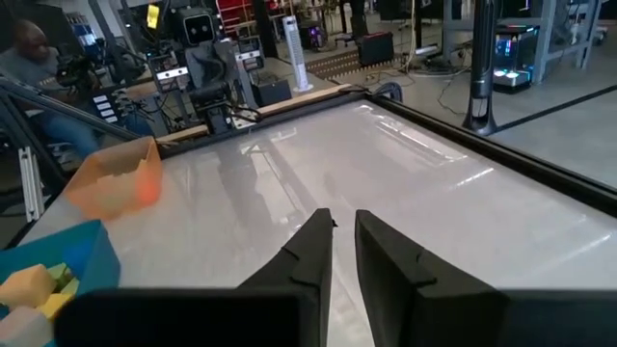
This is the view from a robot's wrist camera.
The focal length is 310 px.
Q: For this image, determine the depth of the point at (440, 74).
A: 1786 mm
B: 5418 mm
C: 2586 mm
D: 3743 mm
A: D
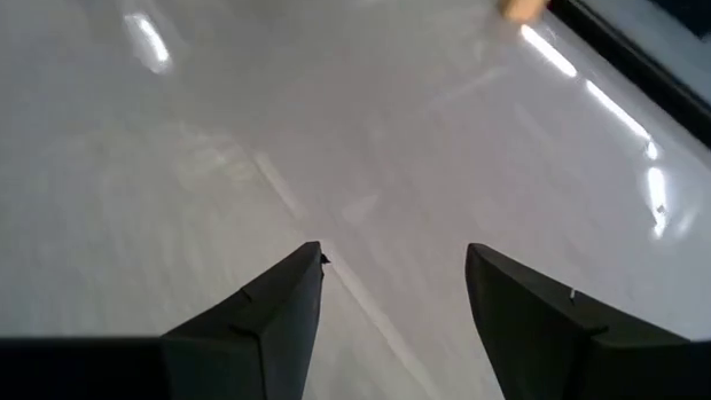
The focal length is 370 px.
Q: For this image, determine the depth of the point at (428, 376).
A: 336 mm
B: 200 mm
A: B
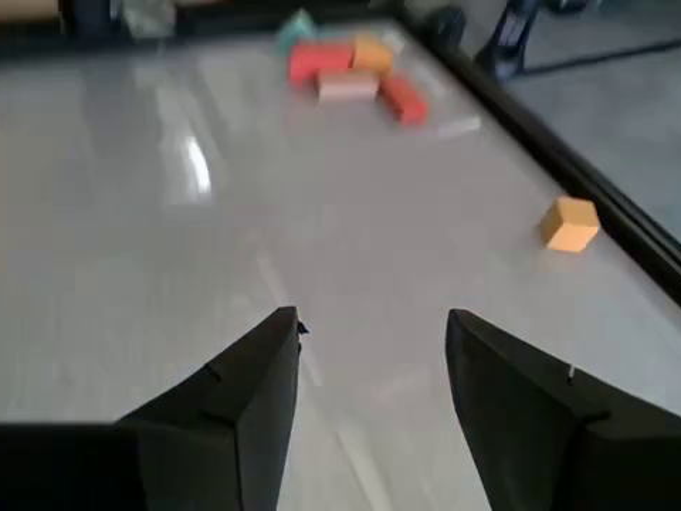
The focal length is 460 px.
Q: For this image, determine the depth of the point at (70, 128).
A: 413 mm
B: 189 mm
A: A
